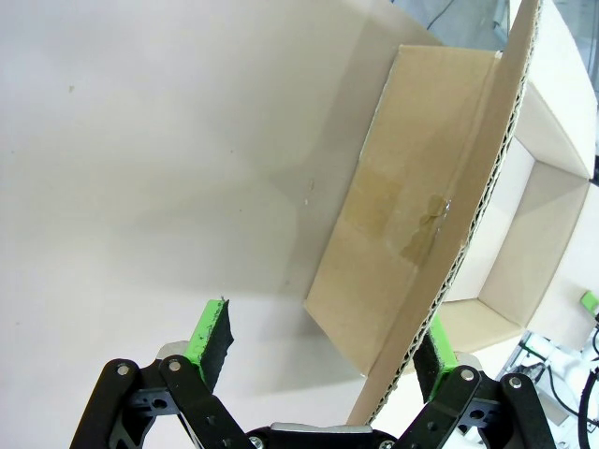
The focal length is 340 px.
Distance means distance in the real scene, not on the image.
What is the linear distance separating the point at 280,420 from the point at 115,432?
0.38 m

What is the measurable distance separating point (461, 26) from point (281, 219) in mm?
274

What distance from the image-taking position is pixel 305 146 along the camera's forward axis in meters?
0.26

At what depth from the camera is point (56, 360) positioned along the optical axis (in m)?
0.22

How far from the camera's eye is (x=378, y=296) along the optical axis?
240 millimetres

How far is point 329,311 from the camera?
0.943 ft

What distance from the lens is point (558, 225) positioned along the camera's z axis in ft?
1.31

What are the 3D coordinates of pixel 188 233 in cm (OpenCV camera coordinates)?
(-8.2, 0.3, 24.1)

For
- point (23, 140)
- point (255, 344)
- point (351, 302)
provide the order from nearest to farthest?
1. point (23, 140)
2. point (351, 302)
3. point (255, 344)

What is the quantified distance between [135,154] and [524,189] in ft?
1.73

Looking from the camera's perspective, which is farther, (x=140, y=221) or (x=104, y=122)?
(x=140, y=221)

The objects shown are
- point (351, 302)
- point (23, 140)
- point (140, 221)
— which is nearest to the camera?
point (23, 140)

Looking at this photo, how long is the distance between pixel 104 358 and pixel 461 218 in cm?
29.0

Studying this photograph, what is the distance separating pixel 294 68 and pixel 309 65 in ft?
0.04

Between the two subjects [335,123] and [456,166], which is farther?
[335,123]

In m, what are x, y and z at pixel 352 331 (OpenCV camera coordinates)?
(0.041, 0.081, 0.259)

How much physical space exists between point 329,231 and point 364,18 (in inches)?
7.38

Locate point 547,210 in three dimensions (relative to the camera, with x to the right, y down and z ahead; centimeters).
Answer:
(37.4, -2.8, 41.7)

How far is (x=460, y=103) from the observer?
198 mm

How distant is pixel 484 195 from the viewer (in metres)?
0.16

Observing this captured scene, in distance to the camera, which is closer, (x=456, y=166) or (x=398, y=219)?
(x=456, y=166)

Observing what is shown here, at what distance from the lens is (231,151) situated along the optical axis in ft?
0.76

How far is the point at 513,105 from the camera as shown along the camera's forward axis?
0.482 ft
